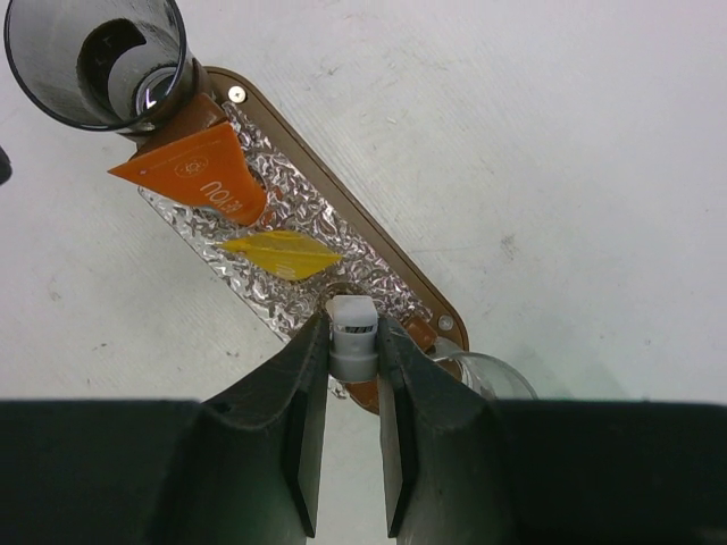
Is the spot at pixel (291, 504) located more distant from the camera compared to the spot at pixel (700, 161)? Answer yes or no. No.
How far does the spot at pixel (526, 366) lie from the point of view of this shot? 0.362 meters.
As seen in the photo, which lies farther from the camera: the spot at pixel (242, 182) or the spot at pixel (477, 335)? The spot at pixel (477, 335).
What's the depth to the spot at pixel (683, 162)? 0.358 meters.
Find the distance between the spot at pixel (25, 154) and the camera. 0.340 meters.
